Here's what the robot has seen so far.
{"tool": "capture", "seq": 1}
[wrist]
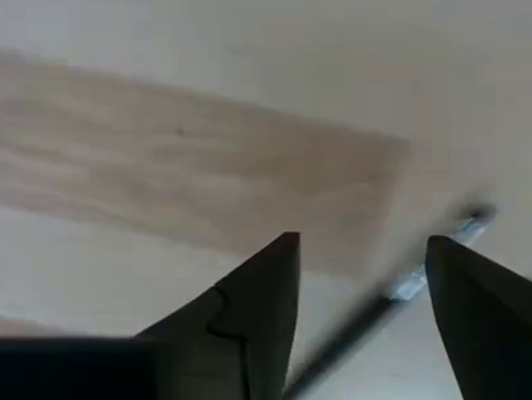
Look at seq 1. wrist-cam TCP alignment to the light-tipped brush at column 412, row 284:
1.6 cm to the right / 2.1 cm down
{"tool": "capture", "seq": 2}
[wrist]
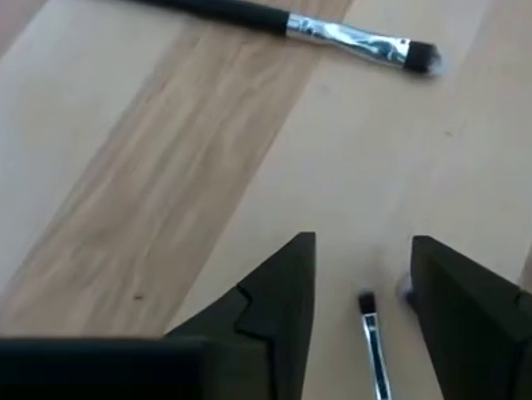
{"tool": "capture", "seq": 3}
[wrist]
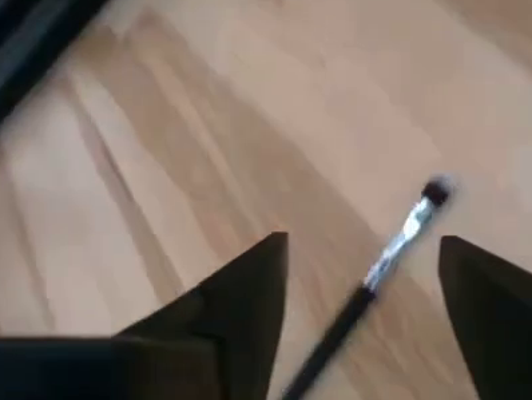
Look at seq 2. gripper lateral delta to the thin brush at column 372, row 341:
0.3 cm to the right
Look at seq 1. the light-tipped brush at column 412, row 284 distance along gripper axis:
1.6 cm
